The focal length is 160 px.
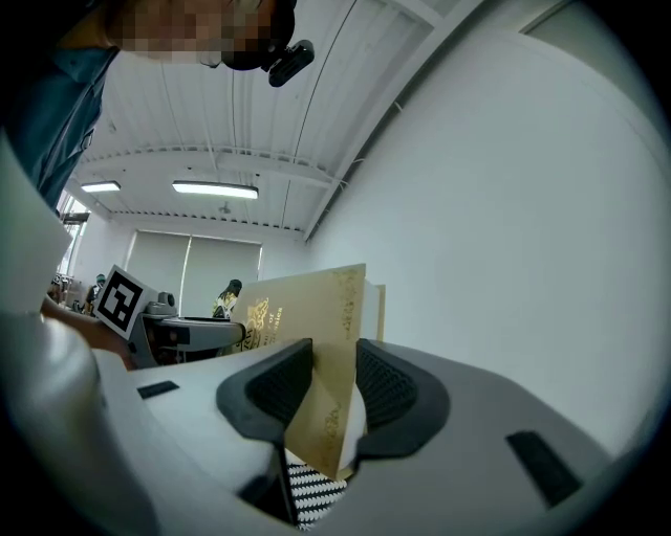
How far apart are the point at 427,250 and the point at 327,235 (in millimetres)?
1764

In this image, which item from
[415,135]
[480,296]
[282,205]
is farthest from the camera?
[282,205]

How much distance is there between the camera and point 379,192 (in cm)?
118.7

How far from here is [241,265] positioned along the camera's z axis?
3.127m

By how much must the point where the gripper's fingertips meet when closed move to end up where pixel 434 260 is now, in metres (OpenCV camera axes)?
(0.467, -0.083, 0.583)

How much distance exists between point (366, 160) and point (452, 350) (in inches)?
66.85

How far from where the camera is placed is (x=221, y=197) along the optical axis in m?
2.203

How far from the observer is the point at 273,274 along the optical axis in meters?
3.233

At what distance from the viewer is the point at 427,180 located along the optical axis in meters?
0.745

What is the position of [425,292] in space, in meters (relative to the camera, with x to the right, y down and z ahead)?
(0.428, 0.129, 0.719)

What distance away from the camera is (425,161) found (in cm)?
74.9

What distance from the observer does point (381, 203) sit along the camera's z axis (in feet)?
3.780

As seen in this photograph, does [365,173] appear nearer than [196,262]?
Yes

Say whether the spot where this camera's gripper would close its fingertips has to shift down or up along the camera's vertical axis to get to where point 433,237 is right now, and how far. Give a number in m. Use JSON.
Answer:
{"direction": "up", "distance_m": 0.197}

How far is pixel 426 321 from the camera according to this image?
682 mm

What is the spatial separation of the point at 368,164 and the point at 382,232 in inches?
31.56

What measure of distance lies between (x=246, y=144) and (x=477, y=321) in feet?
7.775

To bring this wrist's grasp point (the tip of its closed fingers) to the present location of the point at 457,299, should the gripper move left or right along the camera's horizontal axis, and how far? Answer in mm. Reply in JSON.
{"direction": "right", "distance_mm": 498}

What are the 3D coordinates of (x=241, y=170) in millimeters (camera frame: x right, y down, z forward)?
(-1115, -1118, 1506)

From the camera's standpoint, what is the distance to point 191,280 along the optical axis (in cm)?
264.7

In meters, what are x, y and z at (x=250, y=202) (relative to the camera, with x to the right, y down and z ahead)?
(-1.518, -1.106, 2.429)

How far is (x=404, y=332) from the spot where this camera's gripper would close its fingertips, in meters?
0.846

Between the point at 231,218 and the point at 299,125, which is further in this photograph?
the point at 231,218

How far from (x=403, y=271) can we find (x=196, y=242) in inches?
159.29

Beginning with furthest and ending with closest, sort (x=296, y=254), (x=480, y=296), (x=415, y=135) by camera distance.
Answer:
(x=296, y=254)
(x=415, y=135)
(x=480, y=296)

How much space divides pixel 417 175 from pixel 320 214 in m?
1.858

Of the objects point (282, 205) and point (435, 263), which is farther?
point (282, 205)
